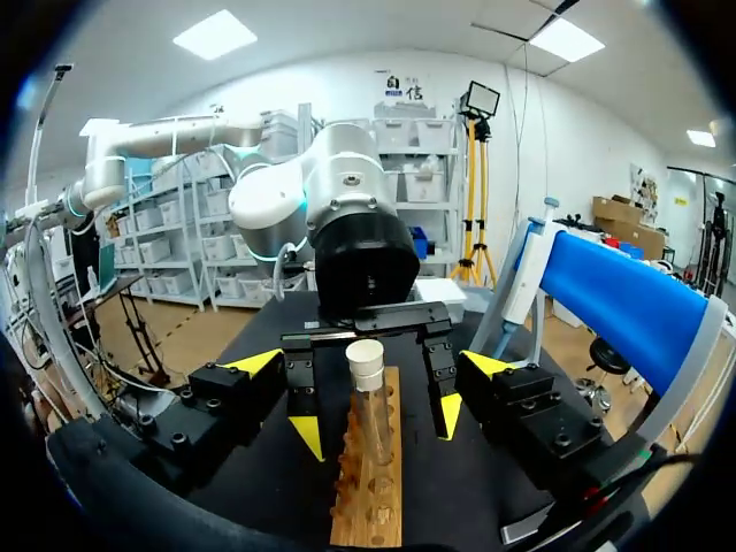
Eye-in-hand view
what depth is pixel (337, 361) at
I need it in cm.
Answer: Around 44cm
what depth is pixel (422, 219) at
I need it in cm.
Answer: Around 228cm
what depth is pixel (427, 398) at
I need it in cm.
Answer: Around 34cm
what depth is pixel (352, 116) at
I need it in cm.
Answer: Around 200cm
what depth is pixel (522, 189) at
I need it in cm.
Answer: Around 213cm
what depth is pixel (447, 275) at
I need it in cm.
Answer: Around 228cm
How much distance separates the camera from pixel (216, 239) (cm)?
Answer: Around 186cm
